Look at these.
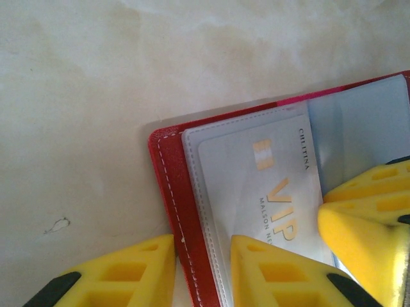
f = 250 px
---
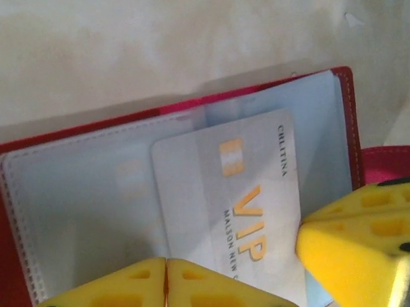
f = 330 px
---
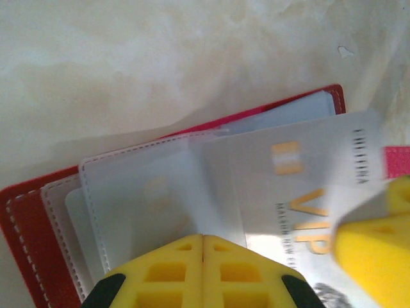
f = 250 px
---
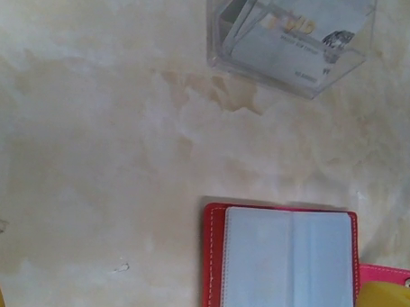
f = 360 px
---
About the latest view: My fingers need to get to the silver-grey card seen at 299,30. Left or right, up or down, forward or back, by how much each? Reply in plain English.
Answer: Reaching the silver-grey card seen at 299,30 means the fingers travel 7.3 cm right, 5.3 cm up and 16.2 cm forward.
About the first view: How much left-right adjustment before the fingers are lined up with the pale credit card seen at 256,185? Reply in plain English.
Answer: To line the gripper up with the pale credit card seen at 256,185, it needs to move 2.1 cm right.
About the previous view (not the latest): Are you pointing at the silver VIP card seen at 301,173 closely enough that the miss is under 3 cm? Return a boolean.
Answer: false
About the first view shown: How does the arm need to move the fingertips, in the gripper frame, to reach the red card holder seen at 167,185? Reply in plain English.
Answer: The three-part move needed to put the fingertips on the red card holder seen at 167,185 is 1.2 cm left, 2.3 cm up and 0.6 cm forward.
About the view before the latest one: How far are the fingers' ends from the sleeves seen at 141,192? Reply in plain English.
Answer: The gap from the gripper tips to the sleeves seen at 141,192 is around 3.3 cm.
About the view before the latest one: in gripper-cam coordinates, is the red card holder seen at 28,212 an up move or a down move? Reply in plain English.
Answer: Seen from the hand camera, aiming at the red card holder seen at 28,212 calls for a shift up.
